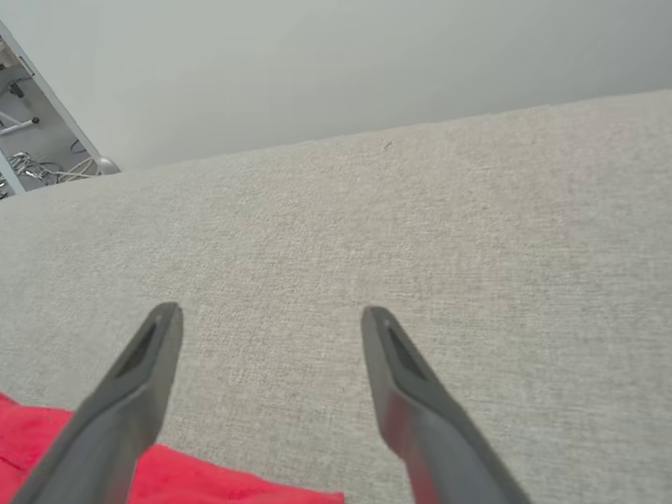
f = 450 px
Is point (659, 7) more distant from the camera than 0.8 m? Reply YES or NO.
NO.
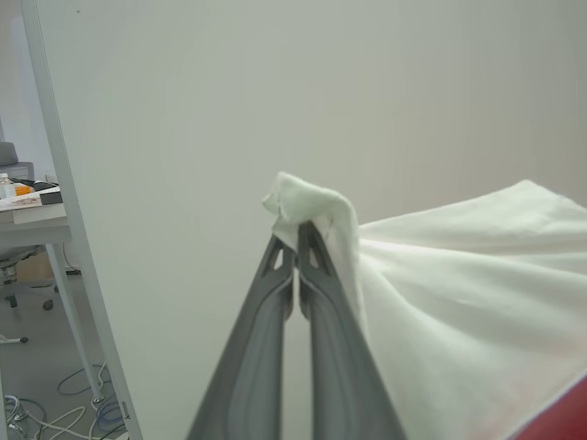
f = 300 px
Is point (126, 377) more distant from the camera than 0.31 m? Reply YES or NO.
YES.
